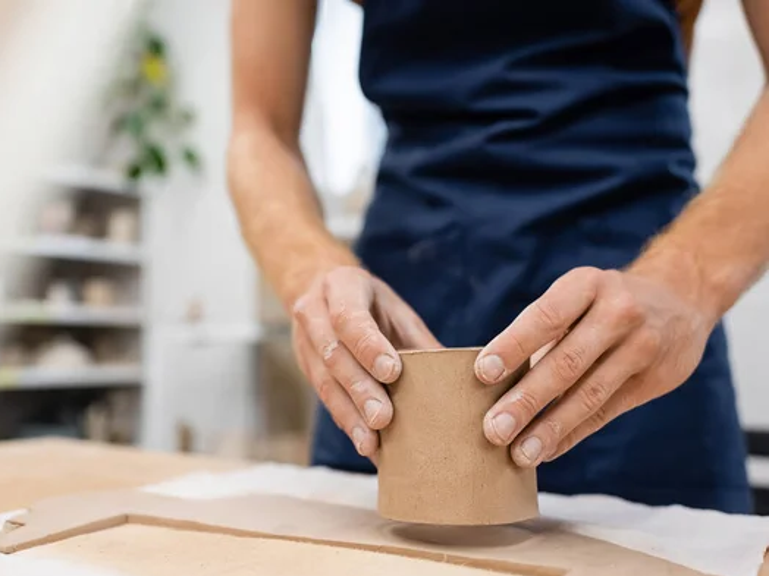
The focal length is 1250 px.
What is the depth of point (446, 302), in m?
0.91
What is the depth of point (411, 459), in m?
0.70
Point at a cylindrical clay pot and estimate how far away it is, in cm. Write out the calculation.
Pixel: (448, 447)
Edge pixels: (417, 351), (471, 523)
Size in pixels = √((471 − 417)² + (523 − 351)²) = 180 px
Physical size ≈ 10.0 cm
Distance from the camera = focal length × physical size ÷ size in pixels = 1250 × 10.0 ÷ 180 = 69.4 cm
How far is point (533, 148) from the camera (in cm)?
89.2
